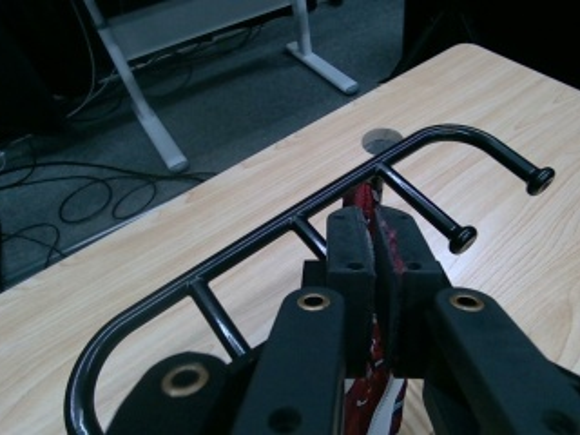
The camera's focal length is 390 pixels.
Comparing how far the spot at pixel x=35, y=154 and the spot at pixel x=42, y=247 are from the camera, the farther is the spot at pixel x=35, y=154.
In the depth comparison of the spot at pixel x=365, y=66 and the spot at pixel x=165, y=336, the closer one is the spot at pixel x=165, y=336.
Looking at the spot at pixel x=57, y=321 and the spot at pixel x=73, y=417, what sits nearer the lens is the spot at pixel x=73, y=417.
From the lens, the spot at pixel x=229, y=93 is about 170cm away.
